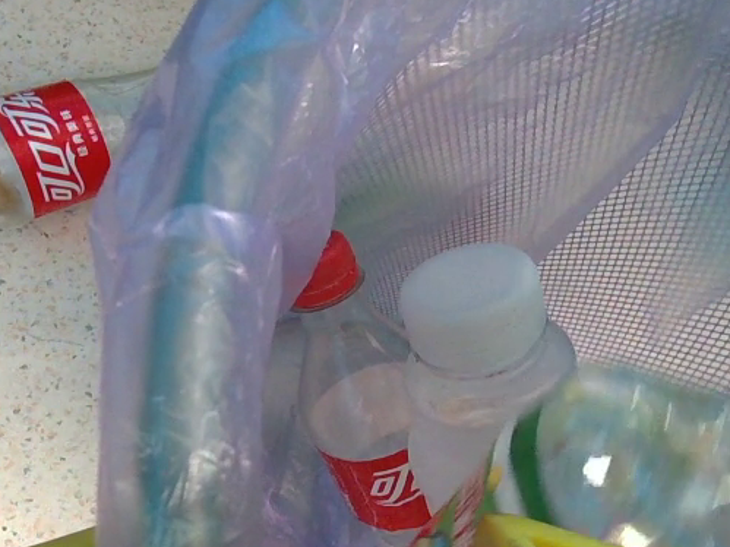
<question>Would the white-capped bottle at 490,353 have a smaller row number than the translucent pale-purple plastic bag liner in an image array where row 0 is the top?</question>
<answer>No.</answer>
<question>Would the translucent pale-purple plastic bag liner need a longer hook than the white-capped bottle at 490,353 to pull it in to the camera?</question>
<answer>No.</answer>
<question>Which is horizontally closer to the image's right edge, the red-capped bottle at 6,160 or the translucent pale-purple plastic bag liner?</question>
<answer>The translucent pale-purple plastic bag liner.</answer>
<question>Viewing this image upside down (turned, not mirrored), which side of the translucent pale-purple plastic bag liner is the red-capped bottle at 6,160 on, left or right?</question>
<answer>Right.</answer>
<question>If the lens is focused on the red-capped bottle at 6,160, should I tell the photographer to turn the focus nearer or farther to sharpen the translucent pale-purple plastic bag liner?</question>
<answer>Nearer.</answer>
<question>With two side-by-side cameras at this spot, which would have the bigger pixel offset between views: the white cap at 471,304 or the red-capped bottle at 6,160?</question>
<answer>The white cap.</answer>
